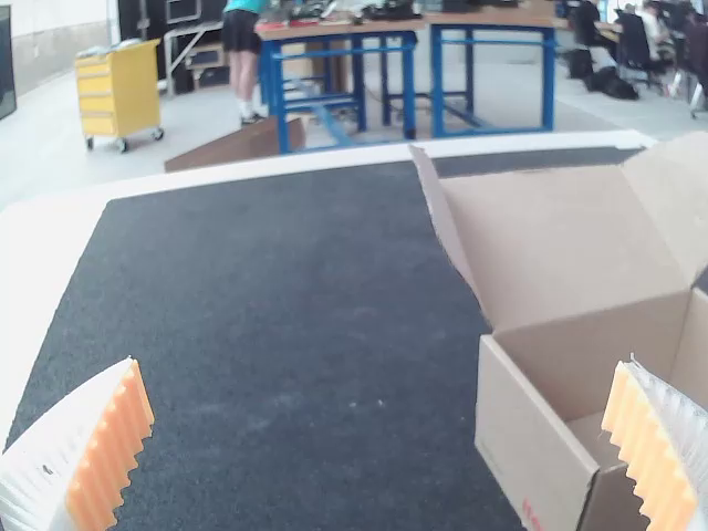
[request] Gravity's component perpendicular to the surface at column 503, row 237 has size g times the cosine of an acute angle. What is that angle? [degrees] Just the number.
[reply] 34
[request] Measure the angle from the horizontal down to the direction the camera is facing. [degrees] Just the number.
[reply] 26
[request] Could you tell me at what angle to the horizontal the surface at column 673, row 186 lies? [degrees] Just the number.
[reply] 71
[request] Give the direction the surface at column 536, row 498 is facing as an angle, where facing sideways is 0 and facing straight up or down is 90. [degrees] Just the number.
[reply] 2
